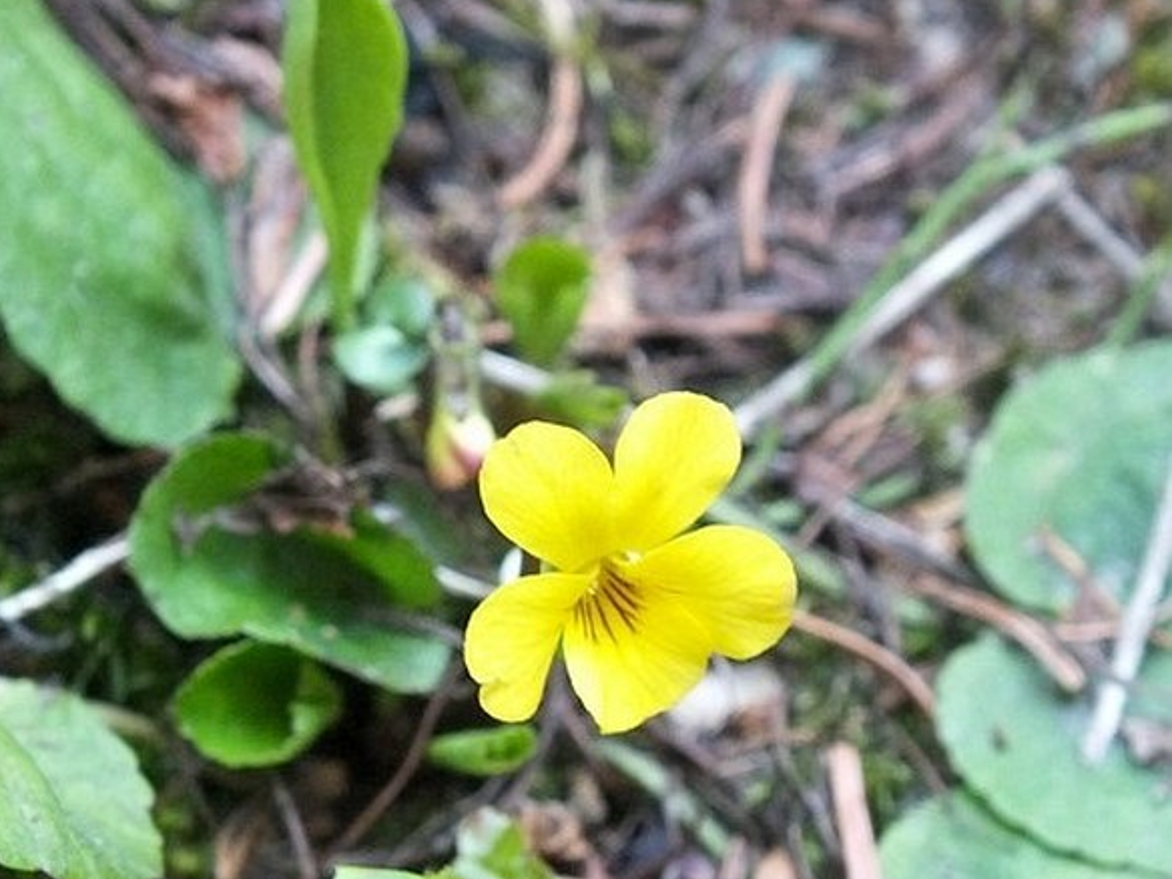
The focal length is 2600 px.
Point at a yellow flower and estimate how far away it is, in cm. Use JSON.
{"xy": [623, 566], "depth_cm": 10.7}
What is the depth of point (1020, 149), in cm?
14.8
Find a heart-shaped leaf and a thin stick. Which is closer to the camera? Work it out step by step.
Heart-shaped leaf: pixel (255, 705), depth ≈ 12.1 cm
Thin stick: pixel (910, 291), depth ≈ 14.3 cm
Compare the depths: 12.1 < 14.3
Closer to the camera: heart-shaped leaf
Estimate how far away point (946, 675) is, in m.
0.128
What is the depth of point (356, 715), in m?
0.126
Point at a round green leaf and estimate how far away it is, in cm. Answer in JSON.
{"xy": [77, 223], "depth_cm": 12.7}
